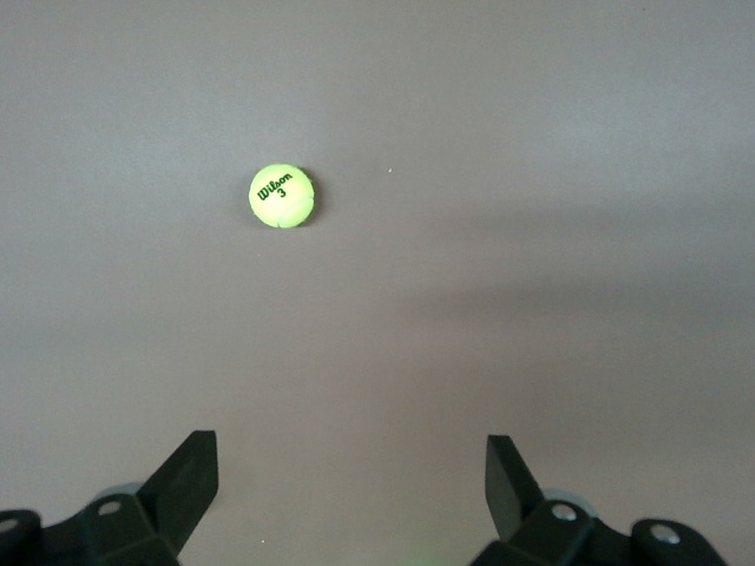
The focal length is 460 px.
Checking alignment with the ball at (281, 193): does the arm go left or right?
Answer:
Looks like left.
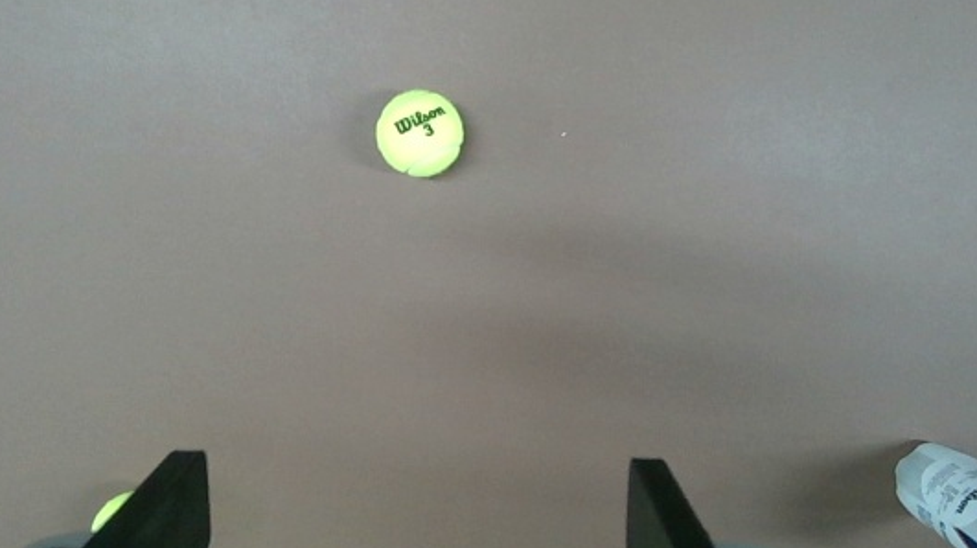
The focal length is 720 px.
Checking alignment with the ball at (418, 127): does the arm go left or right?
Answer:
Looks like left.
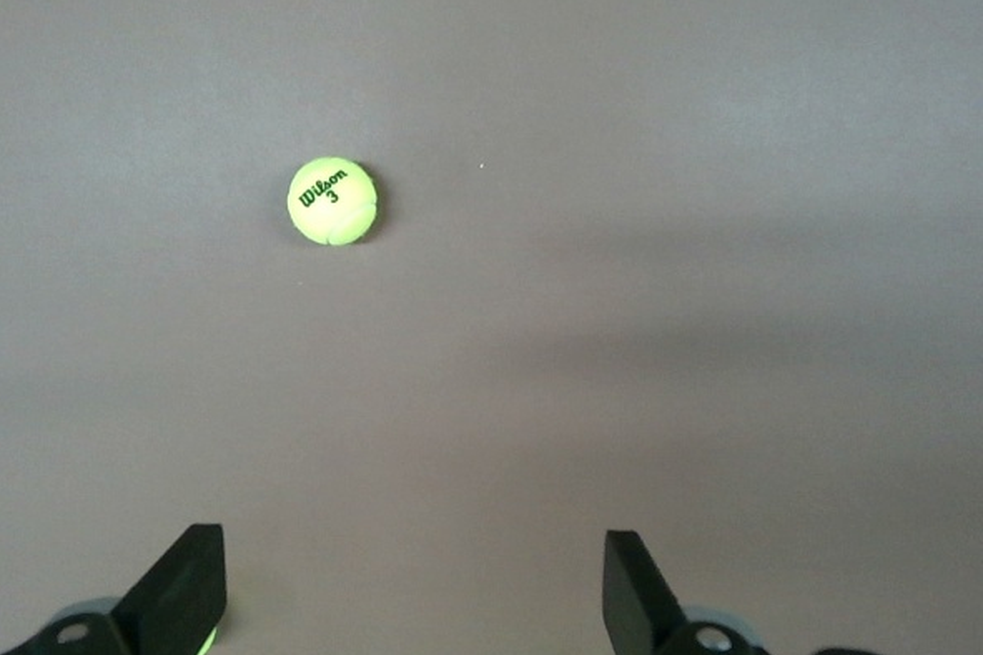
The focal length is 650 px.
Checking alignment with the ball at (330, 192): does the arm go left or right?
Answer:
Looks like left.
